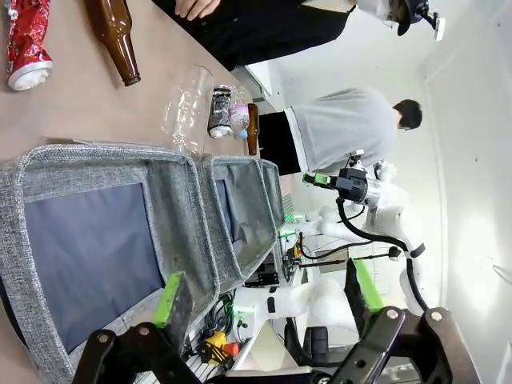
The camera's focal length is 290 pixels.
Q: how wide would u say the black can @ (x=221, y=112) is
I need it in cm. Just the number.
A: 4.9
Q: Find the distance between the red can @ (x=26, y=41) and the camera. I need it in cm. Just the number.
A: 17.4
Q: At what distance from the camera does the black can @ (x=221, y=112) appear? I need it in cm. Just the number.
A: 68.2
